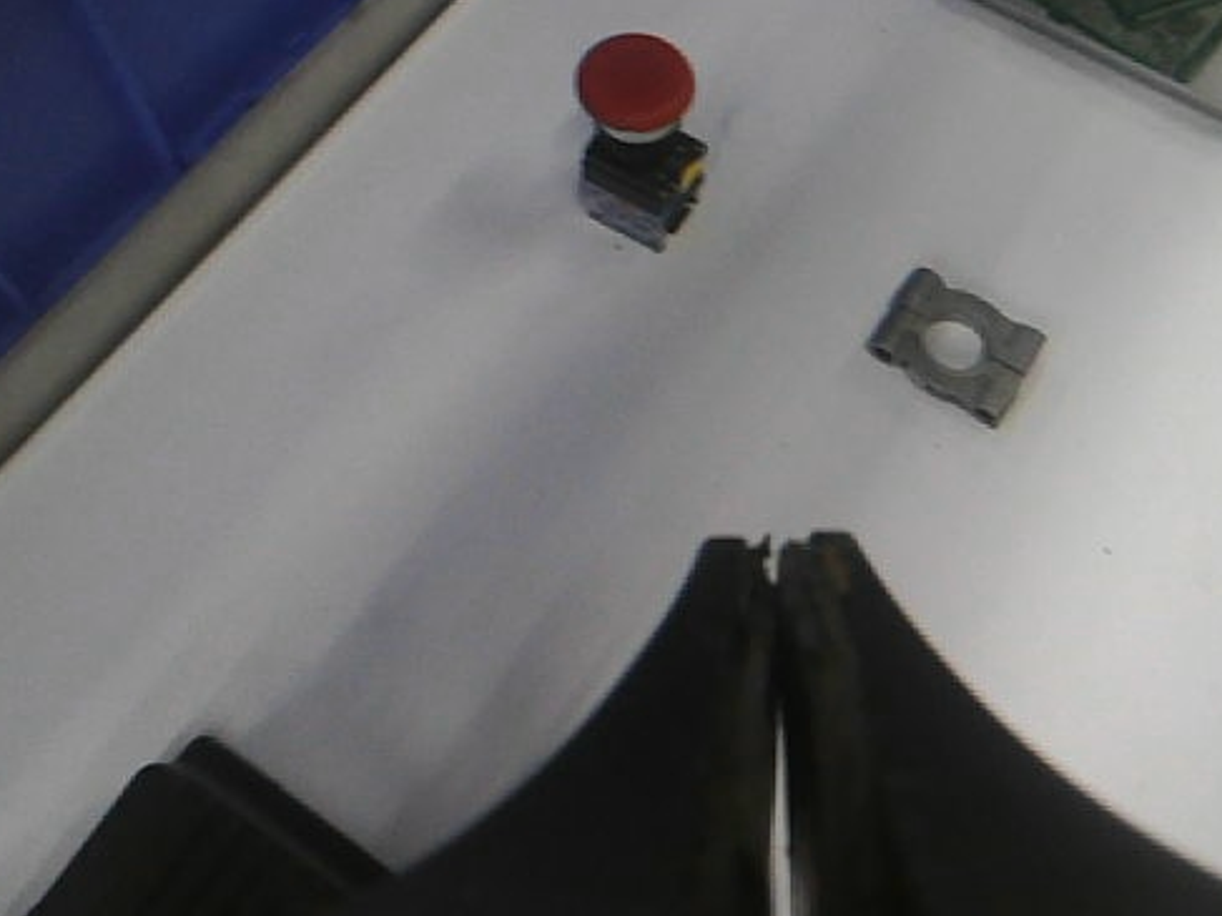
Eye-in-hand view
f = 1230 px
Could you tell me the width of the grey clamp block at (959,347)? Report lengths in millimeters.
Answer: 53 mm
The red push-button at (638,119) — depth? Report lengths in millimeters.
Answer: 391 mm
